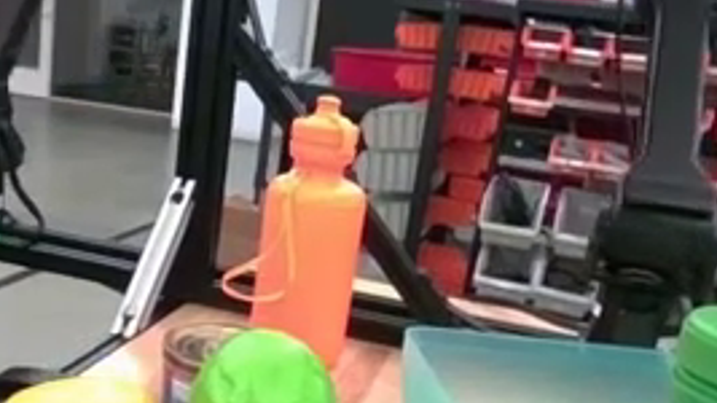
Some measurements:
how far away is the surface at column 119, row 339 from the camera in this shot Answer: 2.1 ft
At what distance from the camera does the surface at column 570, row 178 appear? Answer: 7.5 ft
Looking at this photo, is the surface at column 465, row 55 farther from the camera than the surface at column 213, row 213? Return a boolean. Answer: True
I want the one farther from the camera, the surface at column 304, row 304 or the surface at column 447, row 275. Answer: The surface at column 447, row 275
